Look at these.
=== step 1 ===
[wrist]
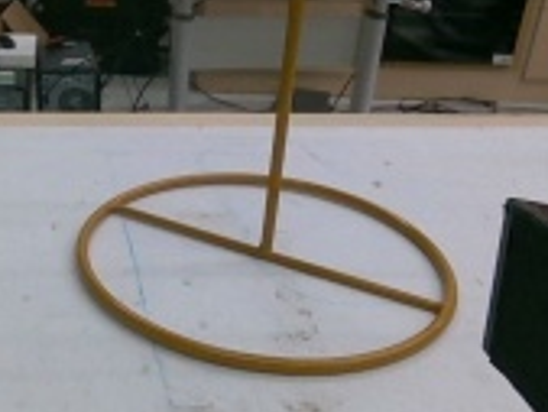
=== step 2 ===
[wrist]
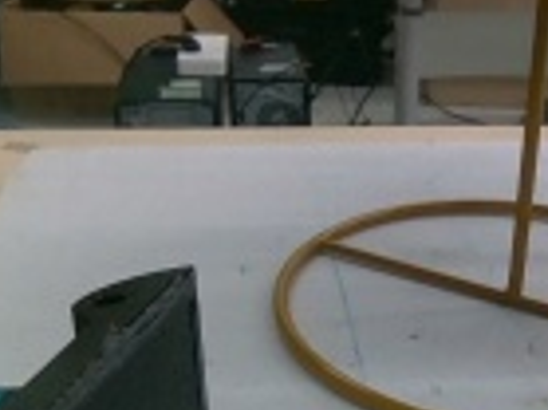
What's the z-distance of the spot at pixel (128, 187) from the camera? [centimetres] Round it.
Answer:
Around 40 cm
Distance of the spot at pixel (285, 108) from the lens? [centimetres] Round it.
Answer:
Around 179 cm
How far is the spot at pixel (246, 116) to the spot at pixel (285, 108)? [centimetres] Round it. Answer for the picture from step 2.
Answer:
Around 8 cm
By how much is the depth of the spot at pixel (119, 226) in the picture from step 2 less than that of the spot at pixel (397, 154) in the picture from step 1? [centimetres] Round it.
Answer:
10 cm
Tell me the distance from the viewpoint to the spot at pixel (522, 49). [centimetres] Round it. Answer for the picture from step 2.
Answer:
Around 198 cm
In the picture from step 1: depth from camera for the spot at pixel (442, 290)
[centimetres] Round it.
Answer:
Around 31 cm
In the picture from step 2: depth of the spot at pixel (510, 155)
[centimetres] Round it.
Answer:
Around 42 cm
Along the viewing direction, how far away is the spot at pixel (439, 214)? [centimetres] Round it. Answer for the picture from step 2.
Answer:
Around 36 cm
